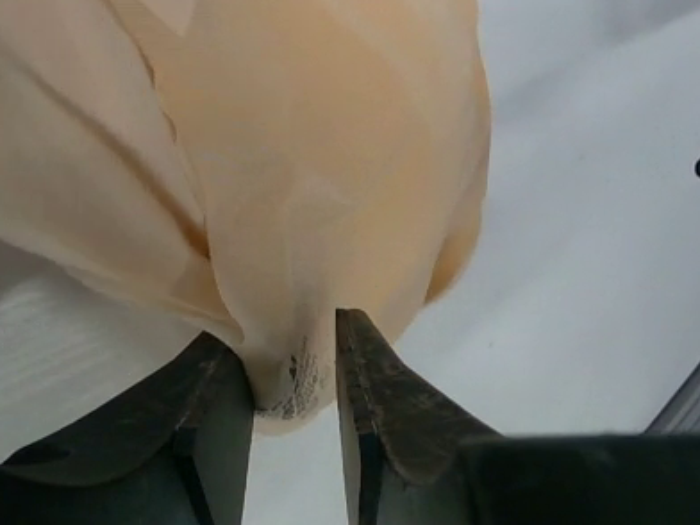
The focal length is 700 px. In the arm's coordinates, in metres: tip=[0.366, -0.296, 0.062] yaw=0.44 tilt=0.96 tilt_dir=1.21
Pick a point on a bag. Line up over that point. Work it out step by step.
Bag: pixel (161, 43)
Going straight down, the gripper lands at: (295, 318)
Error right in the image: about -0.025 m
Error up in the image: about 0.057 m
Image right, in the arm's axes = (cos(yaw), sin(yaw)) = (cos(0.44), sin(0.44)) = (0.905, 0.426)
Image up, in the arm's axes = (-sin(yaw), cos(yaw)) = (-0.426, 0.905)
Move = error right * image right + error up * image up = -0.025 * (0.905, 0.426) + 0.057 * (-0.426, 0.905) = (-0.047, 0.041) m
New position = tip + move = (0.366, -0.296) + (-0.047, 0.041) = (0.319, -0.255) m
Distance to move = sqrt((-0.047)^2 + 0.041^2) = 0.062 m
Lined up before moving (within 0.02 m)? 0.062 >= 0.02, so no
